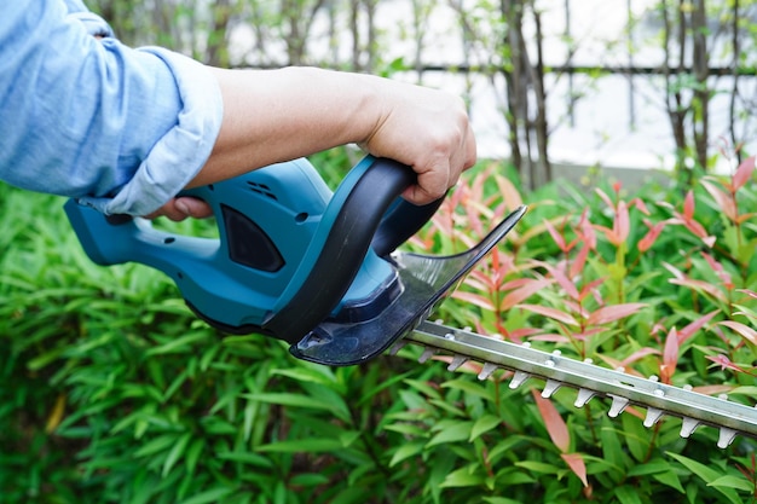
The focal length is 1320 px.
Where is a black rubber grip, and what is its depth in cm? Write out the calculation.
Position in the image: (353, 245)
Endpoints: (281, 337), (411, 171)
Span in the image = √((411 - 281)² + (337 - 171)²) = 211 px
Real span ≈ 18.3 cm
Depth = focal length · real span / span in the image = 1320 · 18.3 / 211 = 114.5 cm
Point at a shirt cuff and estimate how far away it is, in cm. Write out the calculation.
Position in the image: (173, 144)
Endpoints: (134, 214), (209, 71)
Span in the image = √((209 - 134)² + (214 - 71)²) = 161 px
Real span ≈ 12.6 cm
Depth = focal length · real span / span in the image = 1320 · 12.6 / 161 = 103.3 cm
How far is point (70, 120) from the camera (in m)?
1.005
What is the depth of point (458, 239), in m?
1.585
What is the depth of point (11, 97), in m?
0.990
